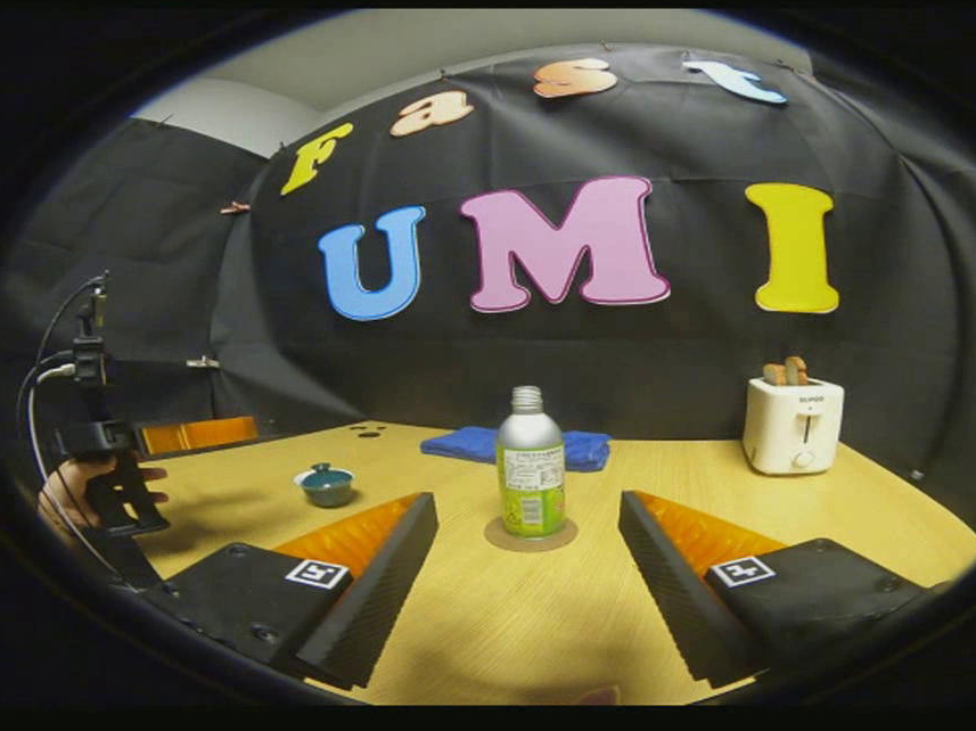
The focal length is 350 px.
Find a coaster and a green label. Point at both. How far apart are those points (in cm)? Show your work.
Coaster: pixel (517, 543), depth ≈ 31.6 cm
Green label: pixel (532, 469), depth ≈ 30.8 cm
Offset across the image ≈ 9.7 cm
Depth offset = 31.6 - 30.8 = 0.8 cm
Straight-line distance = √(offset across the image² + depth offset²) = √(9.7² + 0.8²) = 9.7 cm
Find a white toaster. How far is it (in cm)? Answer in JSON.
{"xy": [795, 412], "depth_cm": 35.7}
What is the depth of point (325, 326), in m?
0.779
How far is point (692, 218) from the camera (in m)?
0.493
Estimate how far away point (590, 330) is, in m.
0.622
